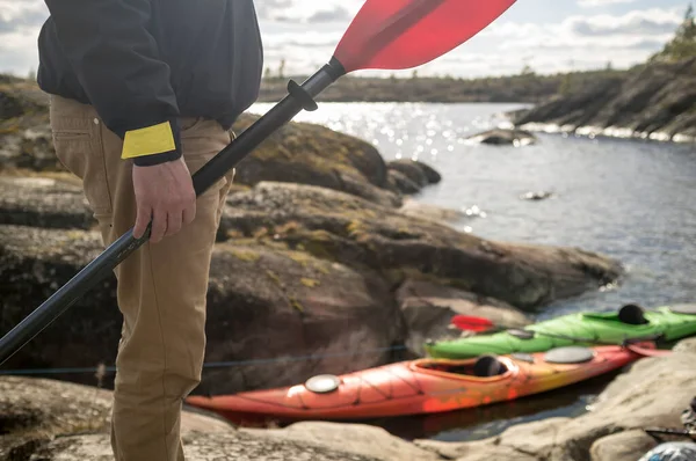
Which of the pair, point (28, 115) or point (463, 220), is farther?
point (463, 220)

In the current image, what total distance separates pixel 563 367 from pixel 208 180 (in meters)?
7.21

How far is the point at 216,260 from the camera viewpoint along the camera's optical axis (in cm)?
762

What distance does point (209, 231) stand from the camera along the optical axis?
2127mm

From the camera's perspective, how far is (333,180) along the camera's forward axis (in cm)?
1330

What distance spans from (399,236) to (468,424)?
3365 mm

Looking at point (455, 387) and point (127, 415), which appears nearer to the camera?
point (127, 415)

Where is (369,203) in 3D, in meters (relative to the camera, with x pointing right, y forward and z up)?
(0.37, 11.30, 0.47)

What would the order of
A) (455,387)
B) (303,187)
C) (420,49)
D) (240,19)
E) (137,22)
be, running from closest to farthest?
(137,22)
(240,19)
(420,49)
(455,387)
(303,187)

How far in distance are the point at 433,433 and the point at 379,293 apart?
2209 millimetres

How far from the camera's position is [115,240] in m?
2.05

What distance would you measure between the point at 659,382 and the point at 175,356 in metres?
4.69

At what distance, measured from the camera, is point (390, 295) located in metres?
9.08

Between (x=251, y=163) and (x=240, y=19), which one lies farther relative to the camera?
(x=251, y=163)

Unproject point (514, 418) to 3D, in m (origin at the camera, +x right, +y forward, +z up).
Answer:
(1.93, 7.64, -2.19)

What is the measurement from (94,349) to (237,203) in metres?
3.72

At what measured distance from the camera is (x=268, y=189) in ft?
33.6

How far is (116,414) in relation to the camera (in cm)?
218

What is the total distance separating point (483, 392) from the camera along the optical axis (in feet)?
25.1

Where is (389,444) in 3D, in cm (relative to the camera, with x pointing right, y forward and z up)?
(31, 491, -159)

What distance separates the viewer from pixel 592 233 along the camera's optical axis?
61.9 ft

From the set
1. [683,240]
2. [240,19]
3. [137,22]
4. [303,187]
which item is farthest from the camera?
[683,240]

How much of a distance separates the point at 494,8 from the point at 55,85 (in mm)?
1592
